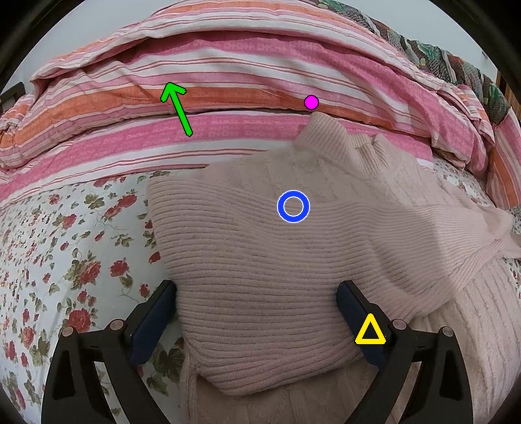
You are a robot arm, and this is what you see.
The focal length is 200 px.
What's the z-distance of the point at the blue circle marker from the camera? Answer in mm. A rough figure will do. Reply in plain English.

Roughly 144 millimetres from the viewpoint.

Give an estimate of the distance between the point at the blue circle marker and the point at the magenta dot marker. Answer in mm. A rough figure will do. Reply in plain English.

Just about 174 millimetres.

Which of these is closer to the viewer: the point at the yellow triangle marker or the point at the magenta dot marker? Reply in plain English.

That would be the point at the yellow triangle marker.

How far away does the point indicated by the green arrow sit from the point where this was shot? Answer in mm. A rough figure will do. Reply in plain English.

Somewhere near 182 millimetres.

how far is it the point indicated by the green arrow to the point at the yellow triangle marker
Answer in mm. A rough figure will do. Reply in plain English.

Straight line: 288 millimetres.

